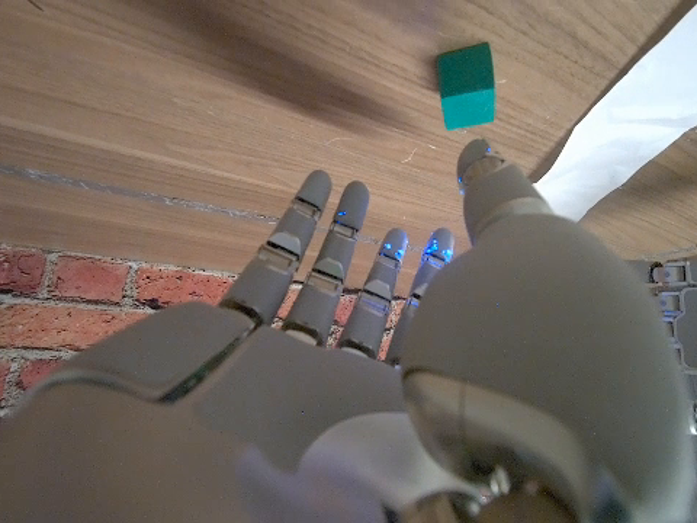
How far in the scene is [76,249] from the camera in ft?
1.638

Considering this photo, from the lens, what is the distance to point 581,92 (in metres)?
0.181

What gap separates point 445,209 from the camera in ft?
1.103

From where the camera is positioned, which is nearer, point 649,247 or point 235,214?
point 235,214

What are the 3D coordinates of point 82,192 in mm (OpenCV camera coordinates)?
(-245, -59, 330)

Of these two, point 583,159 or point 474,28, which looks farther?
point 583,159

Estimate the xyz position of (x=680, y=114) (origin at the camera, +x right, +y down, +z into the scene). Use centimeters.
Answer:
(21.4, -8.8, 18.9)

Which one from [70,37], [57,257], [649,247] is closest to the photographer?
[70,37]

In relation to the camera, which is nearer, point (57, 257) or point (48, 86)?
point (48, 86)

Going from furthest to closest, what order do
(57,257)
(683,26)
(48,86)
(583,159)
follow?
1. (57,257)
2. (583,159)
3. (48,86)
4. (683,26)

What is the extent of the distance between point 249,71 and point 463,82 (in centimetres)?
11.5

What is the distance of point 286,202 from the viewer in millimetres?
333

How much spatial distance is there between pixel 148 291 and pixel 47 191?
24.2 centimetres

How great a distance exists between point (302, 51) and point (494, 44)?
0.318ft

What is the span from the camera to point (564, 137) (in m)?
0.218

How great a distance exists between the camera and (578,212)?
31.1 cm

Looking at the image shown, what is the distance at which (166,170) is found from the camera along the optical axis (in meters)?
0.288

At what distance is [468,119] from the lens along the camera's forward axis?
0.172m

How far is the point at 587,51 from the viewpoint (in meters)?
0.158

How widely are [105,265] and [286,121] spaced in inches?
18.00

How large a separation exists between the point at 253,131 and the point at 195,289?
0.407 meters

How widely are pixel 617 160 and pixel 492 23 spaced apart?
17.0 cm

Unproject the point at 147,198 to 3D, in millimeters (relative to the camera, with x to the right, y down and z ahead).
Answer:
(-191, -56, 336)
